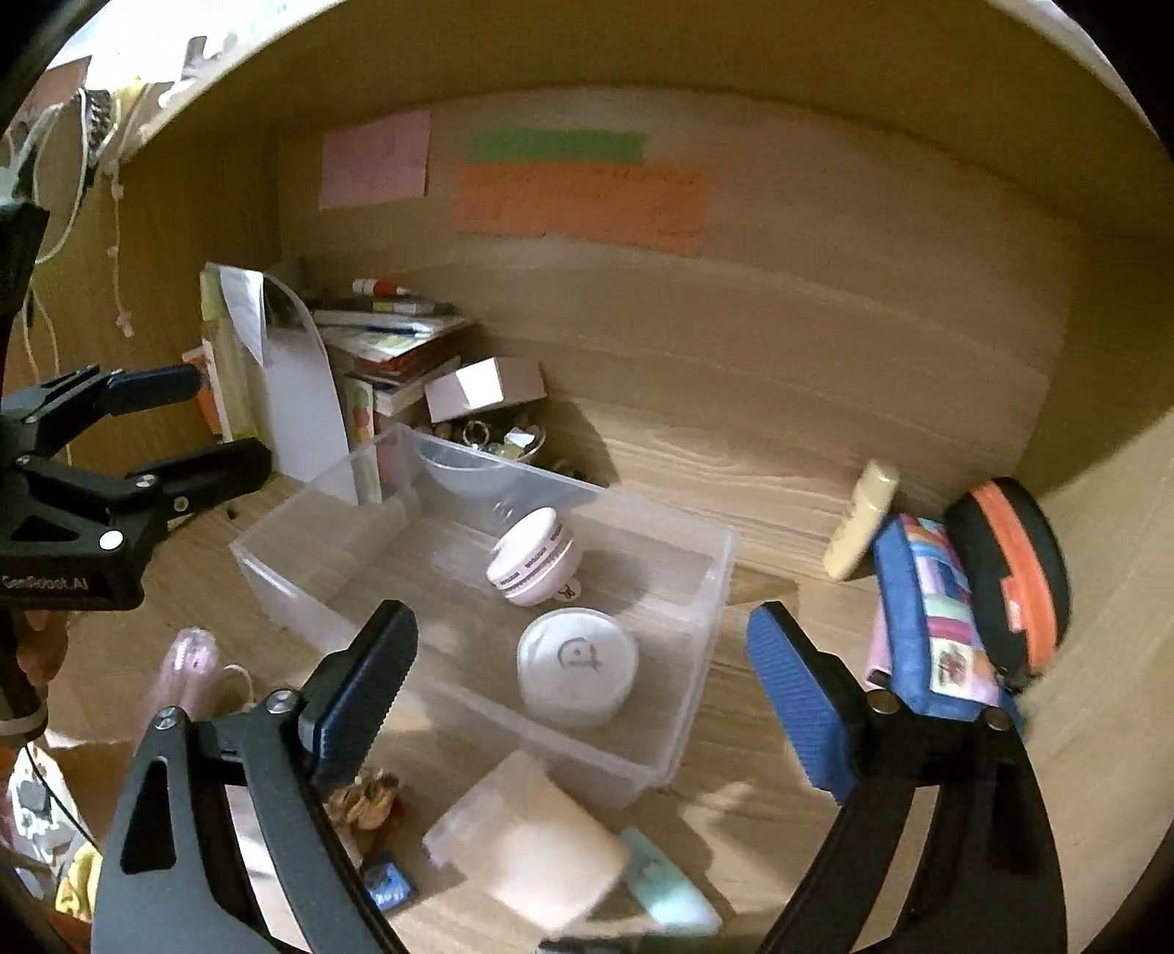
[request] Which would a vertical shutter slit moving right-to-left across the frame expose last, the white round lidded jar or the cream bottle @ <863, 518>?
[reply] the white round lidded jar
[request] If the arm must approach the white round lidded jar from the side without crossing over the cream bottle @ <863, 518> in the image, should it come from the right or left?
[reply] left
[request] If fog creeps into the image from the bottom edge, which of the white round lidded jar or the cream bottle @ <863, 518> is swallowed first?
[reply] the white round lidded jar
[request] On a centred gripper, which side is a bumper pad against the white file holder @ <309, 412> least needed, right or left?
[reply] right
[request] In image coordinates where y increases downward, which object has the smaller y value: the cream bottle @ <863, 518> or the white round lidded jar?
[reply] the cream bottle
